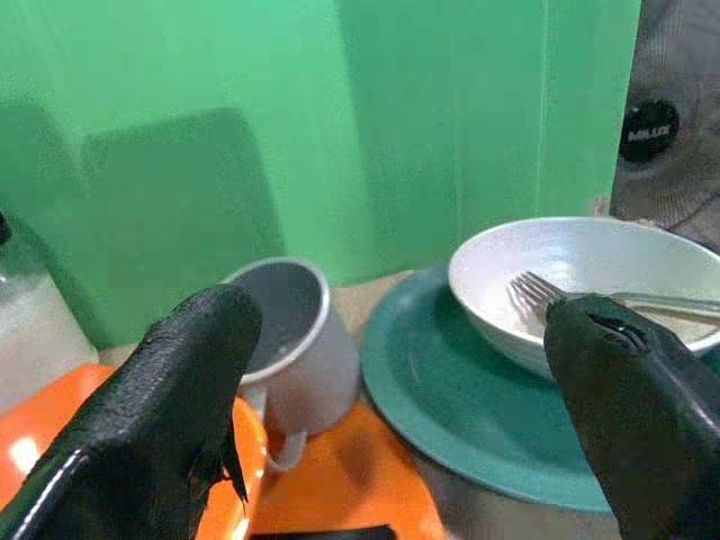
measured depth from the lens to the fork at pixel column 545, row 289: 33.2 cm
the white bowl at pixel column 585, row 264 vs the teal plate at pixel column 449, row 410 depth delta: 5.7 cm
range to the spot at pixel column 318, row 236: 40.9 cm
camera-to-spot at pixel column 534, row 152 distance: 41.6 cm
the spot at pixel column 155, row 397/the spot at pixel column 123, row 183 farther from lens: The spot at pixel column 123, row 183
